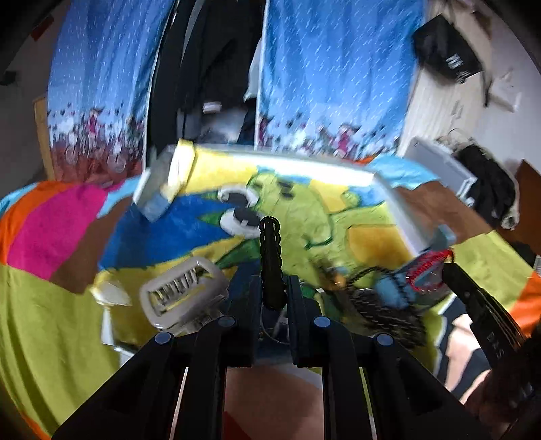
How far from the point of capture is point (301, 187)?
0.292 m

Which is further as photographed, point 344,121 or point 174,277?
point 344,121

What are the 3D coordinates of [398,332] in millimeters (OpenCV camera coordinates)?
(97, 80, 122)

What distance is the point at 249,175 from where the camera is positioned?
11.01 inches

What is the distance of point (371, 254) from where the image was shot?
0.230 metres

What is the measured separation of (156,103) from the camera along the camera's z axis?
0.583 meters

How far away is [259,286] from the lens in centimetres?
10.8

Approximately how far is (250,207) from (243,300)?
0.157m

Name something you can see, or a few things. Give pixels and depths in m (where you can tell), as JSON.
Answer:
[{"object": "pale slotted holder", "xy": [182, 290], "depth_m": 0.129}, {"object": "dark beaded bracelet", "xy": [269, 250]}]

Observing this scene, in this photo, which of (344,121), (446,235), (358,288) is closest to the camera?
(446,235)

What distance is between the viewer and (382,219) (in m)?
0.289

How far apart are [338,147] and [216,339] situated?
2.749 feet

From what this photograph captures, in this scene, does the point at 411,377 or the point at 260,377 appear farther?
the point at 260,377

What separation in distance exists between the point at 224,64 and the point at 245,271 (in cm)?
75.8

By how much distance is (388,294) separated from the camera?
163 millimetres

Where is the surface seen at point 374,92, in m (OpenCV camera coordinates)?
(0.398, -0.527, 0.609)

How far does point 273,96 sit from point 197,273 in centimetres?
69.1

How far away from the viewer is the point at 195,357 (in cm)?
5.6
